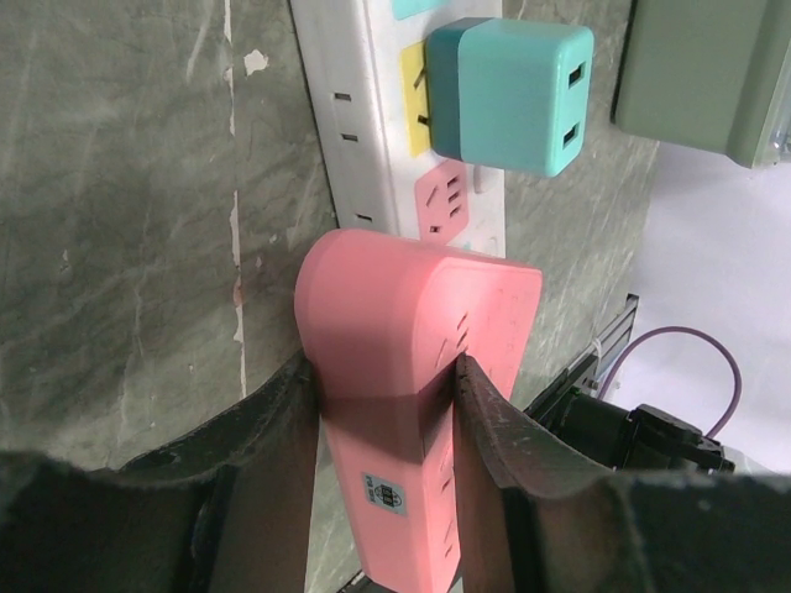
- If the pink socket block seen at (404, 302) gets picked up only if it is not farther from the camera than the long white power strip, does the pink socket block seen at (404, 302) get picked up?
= yes
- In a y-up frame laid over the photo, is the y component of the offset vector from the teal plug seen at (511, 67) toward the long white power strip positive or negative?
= negative
